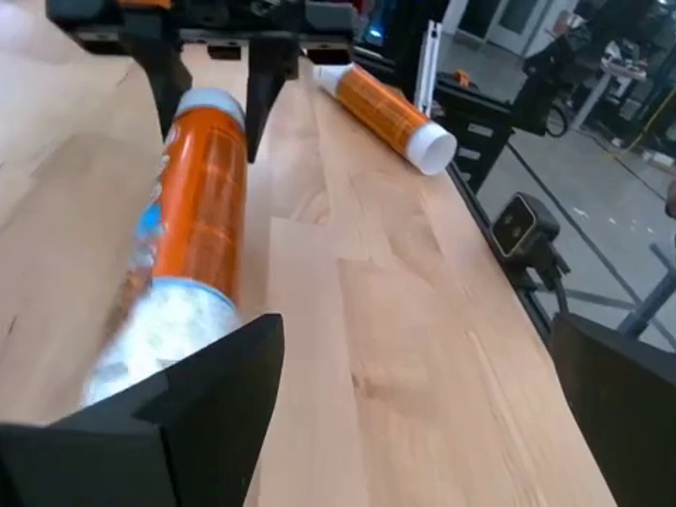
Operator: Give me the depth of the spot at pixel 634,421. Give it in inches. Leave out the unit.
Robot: 2.9
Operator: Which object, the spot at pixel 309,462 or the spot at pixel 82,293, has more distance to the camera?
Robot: spot at pixel 82,293
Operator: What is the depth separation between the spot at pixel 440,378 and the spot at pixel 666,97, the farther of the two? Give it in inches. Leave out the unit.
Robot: 151.1
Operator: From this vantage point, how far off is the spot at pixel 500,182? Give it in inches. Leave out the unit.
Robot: 113.7
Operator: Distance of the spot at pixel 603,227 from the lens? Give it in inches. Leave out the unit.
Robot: 113.3
